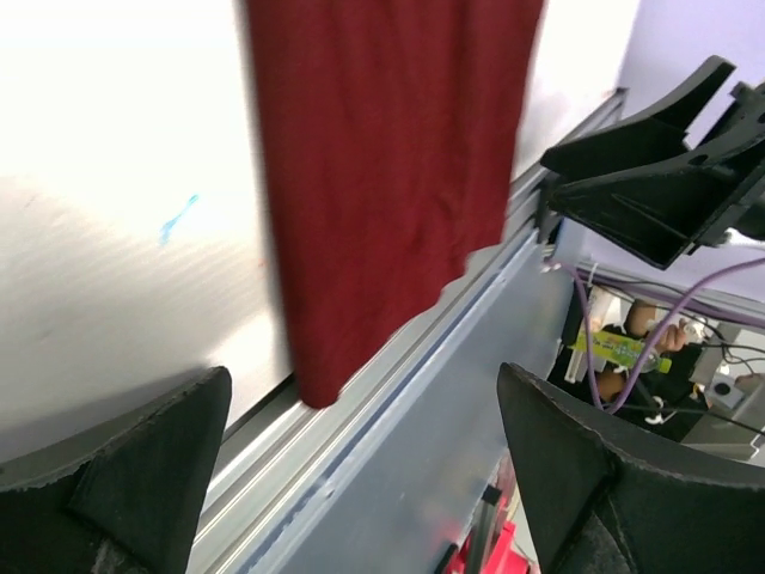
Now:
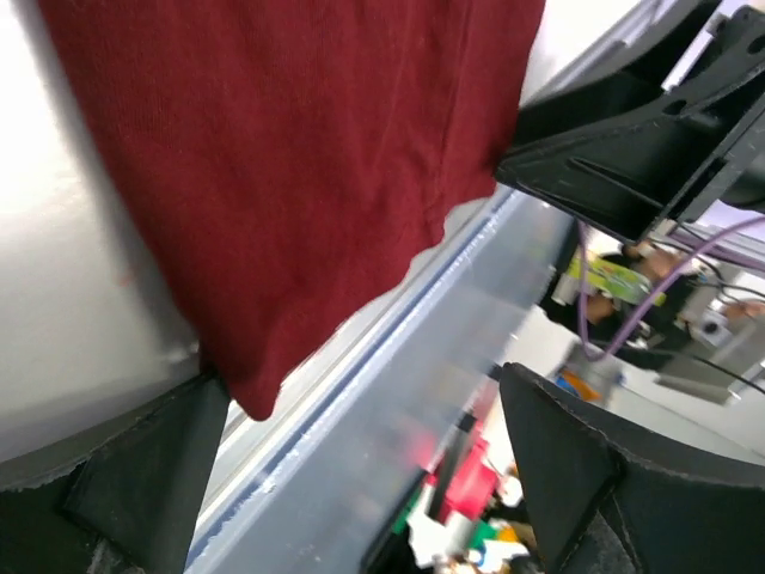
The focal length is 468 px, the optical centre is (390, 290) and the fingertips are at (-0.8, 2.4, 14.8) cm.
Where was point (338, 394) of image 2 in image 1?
[386, 409]
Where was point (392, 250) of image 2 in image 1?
[427, 276]
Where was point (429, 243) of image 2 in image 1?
[455, 275]
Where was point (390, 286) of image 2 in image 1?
[426, 306]
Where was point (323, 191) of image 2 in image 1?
[380, 222]
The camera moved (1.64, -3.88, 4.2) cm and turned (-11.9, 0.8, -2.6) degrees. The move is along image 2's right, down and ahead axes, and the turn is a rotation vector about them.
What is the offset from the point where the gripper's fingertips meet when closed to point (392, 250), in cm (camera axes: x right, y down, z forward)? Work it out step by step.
Same point in image 1: (427, 276)
Lens distortion: small
Without the rotation = (427, 276) rotated by (11.9, -0.8, 2.6) degrees = (424, 178)
Parallax in y = 178 − 250 = -72 px
Pixels from centre = 178 − 290 = -112 px
Depth = (focal length × move down − pixels from centre × move ahead) / parallax = (468 × (-3.88) − (-112) × 4.2) / (-72) = (-1815.84 − (-470.4)) / (-72) = -1345.44 / (-72) = 18.7 cm
Right of the camera = (x − centre x) × depth / focal length = (392 − 390) × 18.7 / 468 = 0.1 cm
Down from the camera = (y − centre y) × depth / focal length = (250 − 290) × 18.7 / 468 = -1.6 cm
From the fingertips = (right, down, depth) − fingertips = (0.1, -1.6, 18.7) − (-0.8, 2.4, 14.8) = (0.9, -4.0, 3.9) cm
Between the fingers? no
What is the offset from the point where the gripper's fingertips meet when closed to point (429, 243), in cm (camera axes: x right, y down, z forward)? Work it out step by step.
Same point in image 1: (455, 275)
Lens distortion: small
Without the rotation = (455, 275) rotated by (11.9, -0.8, 2.6) degrees = (453, 179)
Parallax in y = 179 − 243 = -64 px
Pixels from centre = 179 − 290 = -111 px
Depth = (focal length × move down − pixels from centre × move ahead) / parallax = (468 × (-3.88) − (-111) × 4.2) / (-64) = (-1815.84 − (-466.2)) / (-64) = -1349.64 / (-64) = 21.1 cm
Right of the camera = (x − centre x) × depth / focal length = (429 − 390) × 21.1 / 468 = 1.8 cm
Down from the camera = (y − centre y) × depth / focal length = (243 − 290) × 21.1 / 468 = -2.1 cm
From the fingertips = (right, down, depth) − fingertips = (1.8, -2.1, 21.1) − (-0.8, 2.4, 14.8) = (2.6, -4.5, 6.3) cm
Between the fingers? no
